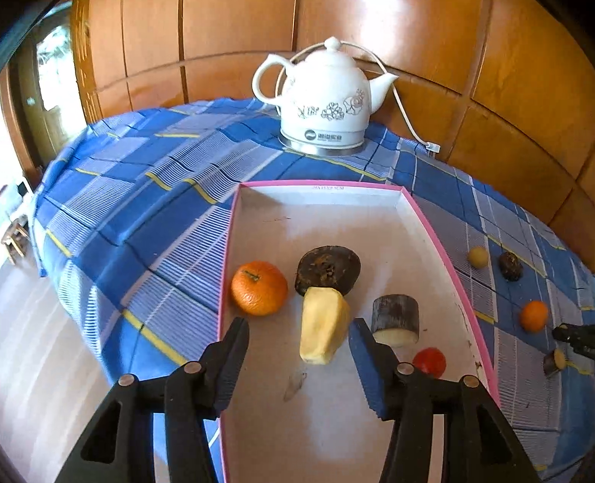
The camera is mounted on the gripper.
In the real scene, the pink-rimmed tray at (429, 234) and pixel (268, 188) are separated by 171 mm, point to point.
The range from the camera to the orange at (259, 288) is 147 mm.
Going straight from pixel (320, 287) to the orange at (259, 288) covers 40 mm.
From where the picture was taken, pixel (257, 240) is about 218 mm away.
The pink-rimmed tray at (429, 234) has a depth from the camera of 205 mm.
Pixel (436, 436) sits 103 mm from the camera.
